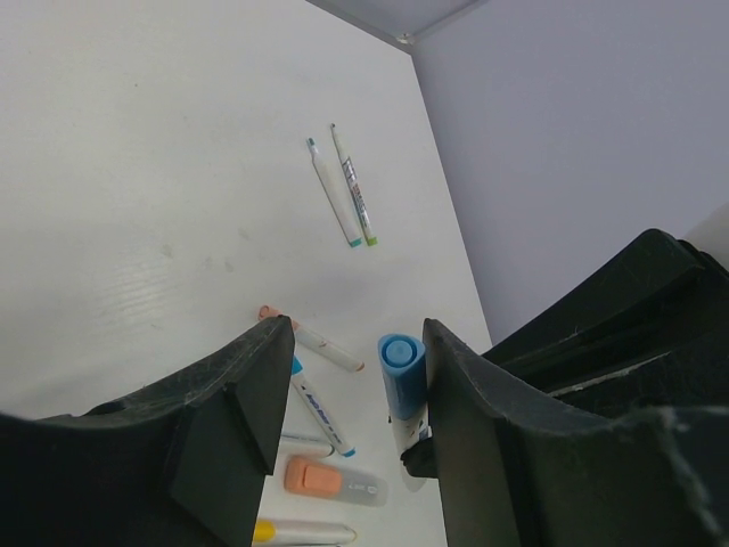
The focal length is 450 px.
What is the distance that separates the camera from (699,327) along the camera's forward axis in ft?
0.495

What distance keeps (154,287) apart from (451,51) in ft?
2.110

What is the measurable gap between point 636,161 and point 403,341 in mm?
639

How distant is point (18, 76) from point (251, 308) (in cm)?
18.5

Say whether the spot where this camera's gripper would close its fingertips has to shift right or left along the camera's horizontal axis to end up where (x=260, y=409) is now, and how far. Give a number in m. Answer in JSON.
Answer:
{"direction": "left", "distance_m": 0.022}

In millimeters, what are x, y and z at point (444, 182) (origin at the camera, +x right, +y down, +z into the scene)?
(119, -149, 703)

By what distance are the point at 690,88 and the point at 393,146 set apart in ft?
1.277

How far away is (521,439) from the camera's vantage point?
2.01 inches

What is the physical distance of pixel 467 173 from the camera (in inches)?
29.28

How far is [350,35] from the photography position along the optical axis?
0.542 metres

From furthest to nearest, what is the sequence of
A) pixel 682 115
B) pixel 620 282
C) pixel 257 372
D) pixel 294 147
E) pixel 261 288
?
pixel 682 115 → pixel 294 147 → pixel 261 288 → pixel 620 282 → pixel 257 372

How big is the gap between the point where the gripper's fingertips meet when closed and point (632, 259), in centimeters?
10.6

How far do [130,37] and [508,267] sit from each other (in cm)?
60.9

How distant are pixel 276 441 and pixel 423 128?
0.624 m

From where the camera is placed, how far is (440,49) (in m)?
0.728

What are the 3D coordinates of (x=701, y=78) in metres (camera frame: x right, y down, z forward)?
(0.421, -0.253, 0.560)

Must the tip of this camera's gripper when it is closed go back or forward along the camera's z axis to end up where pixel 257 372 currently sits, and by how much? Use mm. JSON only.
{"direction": "back", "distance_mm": 45}

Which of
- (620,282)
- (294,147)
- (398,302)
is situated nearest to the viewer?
(620,282)

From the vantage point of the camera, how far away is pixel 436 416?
11.3 cm

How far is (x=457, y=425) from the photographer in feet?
0.280

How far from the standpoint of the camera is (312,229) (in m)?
0.401

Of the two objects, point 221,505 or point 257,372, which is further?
point 257,372

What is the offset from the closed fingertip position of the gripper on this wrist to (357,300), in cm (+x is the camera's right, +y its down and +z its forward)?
(-0.7, 0.6, 28.6)

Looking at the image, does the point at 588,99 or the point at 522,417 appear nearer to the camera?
the point at 522,417

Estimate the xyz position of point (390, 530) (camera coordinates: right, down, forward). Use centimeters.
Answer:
(1.9, 22.9, 40.1)

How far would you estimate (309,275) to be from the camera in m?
0.385

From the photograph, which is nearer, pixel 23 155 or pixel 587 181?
pixel 23 155
